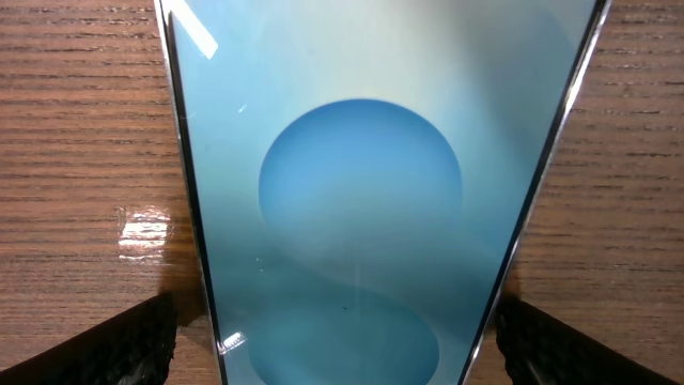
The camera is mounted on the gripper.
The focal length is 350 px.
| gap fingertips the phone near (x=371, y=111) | 2.2in |
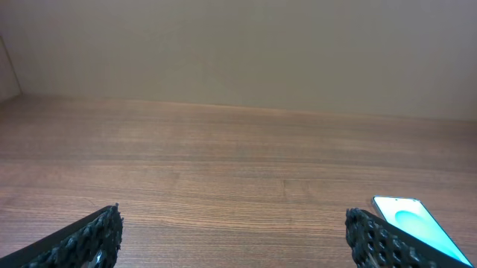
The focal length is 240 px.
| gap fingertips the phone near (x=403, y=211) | 13.3in |
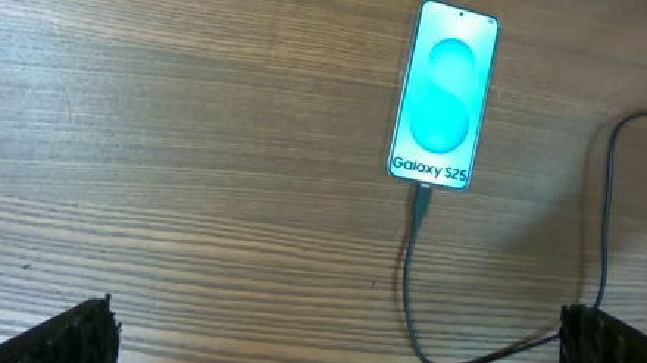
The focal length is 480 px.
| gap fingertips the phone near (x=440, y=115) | 12.4in |
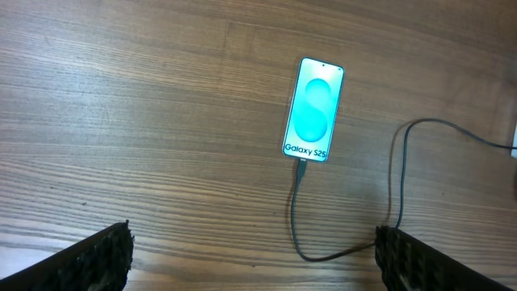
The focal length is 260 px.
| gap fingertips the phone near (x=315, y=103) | 12.6in |
